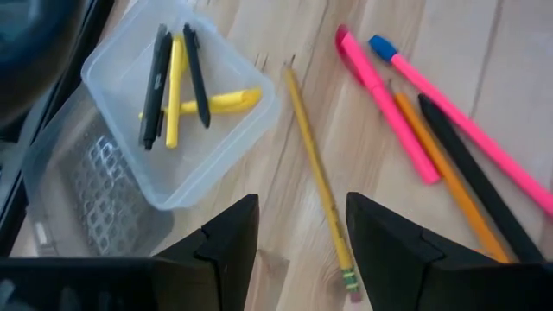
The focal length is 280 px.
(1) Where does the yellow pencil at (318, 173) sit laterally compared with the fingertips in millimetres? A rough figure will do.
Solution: 19 millimeters to the right
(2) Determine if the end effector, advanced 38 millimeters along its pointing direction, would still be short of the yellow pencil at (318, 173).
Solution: Yes
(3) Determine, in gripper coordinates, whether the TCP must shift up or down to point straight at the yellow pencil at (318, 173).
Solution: Down
